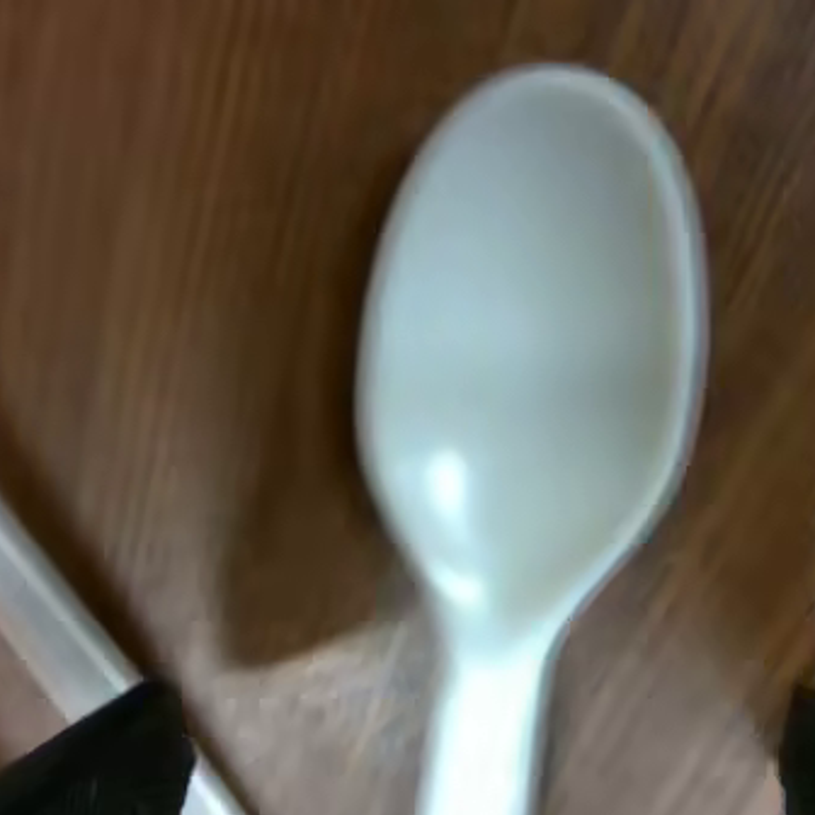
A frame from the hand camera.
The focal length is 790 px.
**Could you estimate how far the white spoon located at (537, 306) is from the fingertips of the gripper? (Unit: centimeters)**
5.1

